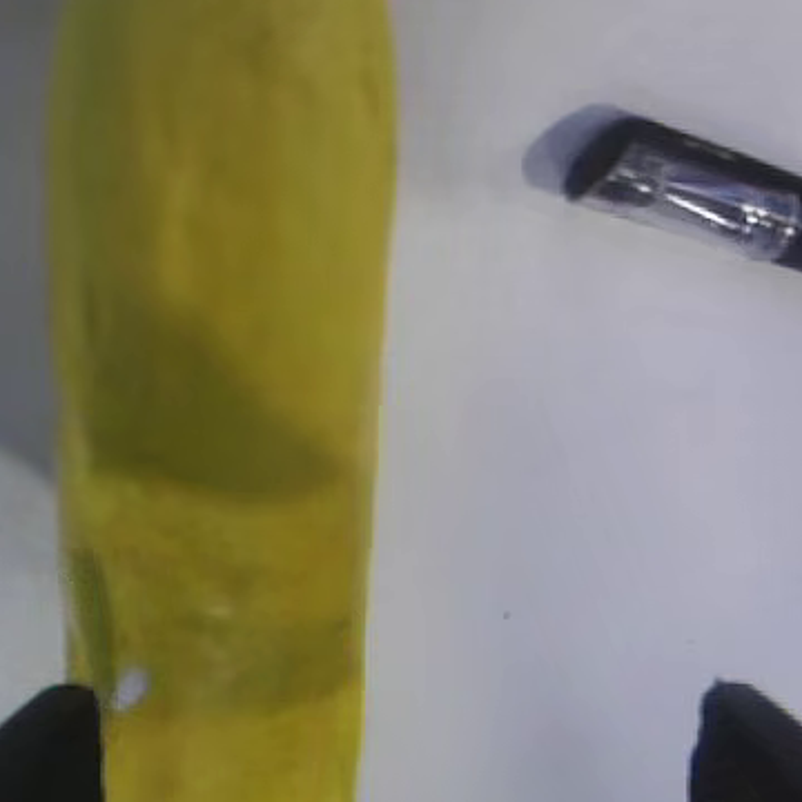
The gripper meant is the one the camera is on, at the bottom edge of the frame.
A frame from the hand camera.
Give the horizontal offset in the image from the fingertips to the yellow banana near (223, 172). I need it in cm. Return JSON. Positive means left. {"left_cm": 1.6}
